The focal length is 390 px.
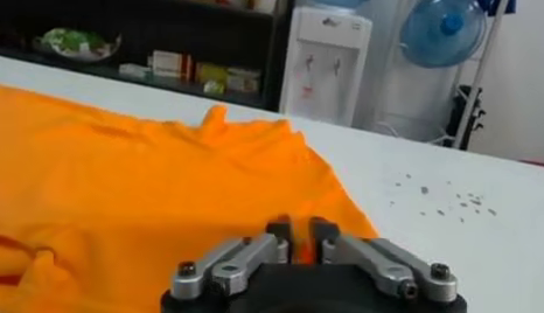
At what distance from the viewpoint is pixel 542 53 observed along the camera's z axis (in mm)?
1570

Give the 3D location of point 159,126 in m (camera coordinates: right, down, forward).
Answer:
(-0.136, -0.036, 0.468)

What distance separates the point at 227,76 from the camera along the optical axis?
5.786ft

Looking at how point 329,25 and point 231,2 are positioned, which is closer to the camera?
point 329,25

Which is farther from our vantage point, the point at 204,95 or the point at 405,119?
the point at 405,119

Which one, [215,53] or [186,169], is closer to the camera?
[186,169]

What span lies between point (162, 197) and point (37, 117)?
0.223m

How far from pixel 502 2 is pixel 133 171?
134.4 centimetres

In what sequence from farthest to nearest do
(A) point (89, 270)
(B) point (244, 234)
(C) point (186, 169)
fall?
(C) point (186, 169)
(B) point (244, 234)
(A) point (89, 270)

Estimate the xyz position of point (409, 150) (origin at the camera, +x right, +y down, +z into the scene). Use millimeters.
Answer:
(188, -9, 524)

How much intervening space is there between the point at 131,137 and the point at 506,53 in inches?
66.52

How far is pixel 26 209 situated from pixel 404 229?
12.45 inches

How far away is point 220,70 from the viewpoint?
177.6 centimetres

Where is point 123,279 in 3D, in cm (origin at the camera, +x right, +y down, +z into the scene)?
(-9.7, 8.0, 25.7)

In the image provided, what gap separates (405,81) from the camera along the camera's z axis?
5.678ft

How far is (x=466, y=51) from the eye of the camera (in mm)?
1263

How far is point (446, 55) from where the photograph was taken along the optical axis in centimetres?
128.2

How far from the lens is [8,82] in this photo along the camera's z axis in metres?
0.552

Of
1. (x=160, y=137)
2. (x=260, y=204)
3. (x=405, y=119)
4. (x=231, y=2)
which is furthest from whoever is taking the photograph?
(x=405, y=119)

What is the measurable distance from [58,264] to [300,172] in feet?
0.794

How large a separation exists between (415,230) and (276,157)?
6.62 inches

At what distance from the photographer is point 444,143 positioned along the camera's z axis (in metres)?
1.636

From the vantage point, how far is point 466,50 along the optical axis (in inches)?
49.72
